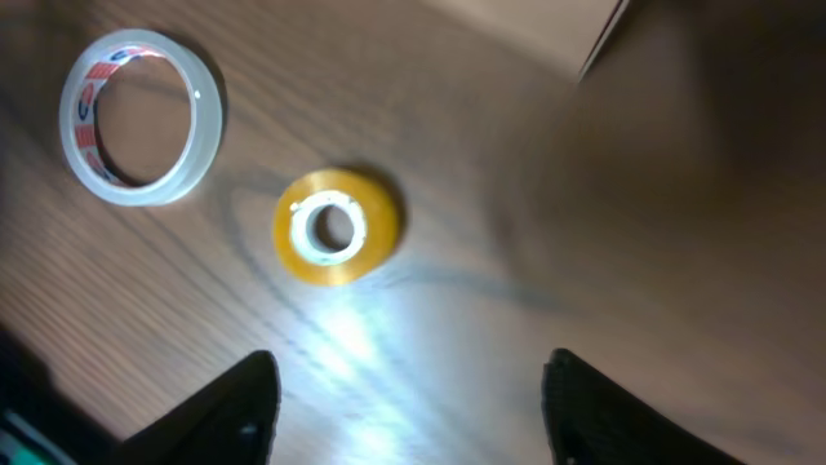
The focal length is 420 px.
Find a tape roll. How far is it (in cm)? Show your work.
Position in the image: (130, 44)
Edge pixels: (141, 30), (141, 204)
Span in pixels = 204 - 30 = 174 px
Physical span ≈ 9.2 cm
Distance = focal length × physical span / span in pixels = 420 × 9.2 / 174 = 22.2 cm
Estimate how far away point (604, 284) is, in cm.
18.5
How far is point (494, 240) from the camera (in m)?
0.194
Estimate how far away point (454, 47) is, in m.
0.195
